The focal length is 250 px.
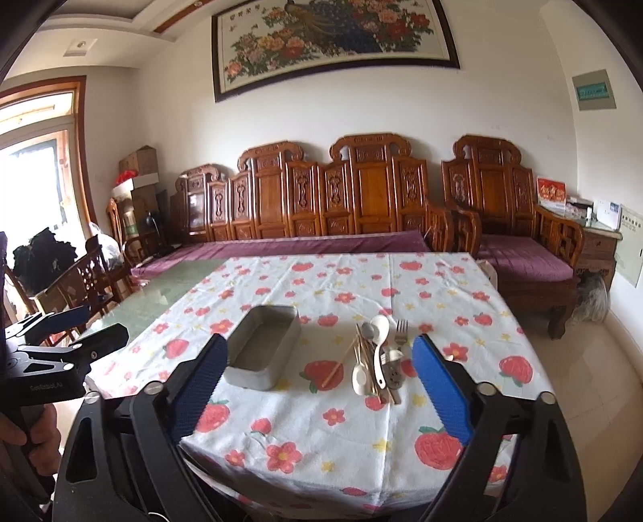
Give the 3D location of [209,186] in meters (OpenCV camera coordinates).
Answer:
(-0.895, -0.680, 1.776)

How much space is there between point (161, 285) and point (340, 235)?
1.100 meters

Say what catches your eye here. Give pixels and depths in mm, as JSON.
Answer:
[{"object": "strawberry-print desk", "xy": [306, 438], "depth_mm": 311}]

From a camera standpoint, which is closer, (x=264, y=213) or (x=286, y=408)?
(x=286, y=408)

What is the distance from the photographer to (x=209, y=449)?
287 millimetres

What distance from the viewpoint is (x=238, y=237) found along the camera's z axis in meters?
1.786

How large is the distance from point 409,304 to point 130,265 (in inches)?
77.42

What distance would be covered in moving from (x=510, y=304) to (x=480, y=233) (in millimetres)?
375

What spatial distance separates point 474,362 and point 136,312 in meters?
1.022

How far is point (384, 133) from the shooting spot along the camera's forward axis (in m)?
1.346

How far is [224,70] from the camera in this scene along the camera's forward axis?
1.362 meters

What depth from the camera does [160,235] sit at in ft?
5.797

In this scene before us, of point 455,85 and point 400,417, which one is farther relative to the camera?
point 455,85

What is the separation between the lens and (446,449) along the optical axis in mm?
251

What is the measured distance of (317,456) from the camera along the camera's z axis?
0.920ft

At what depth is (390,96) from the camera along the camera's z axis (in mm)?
1258

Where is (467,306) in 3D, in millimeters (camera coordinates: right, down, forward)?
(375, 92, 547)

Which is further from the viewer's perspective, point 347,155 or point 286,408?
point 347,155
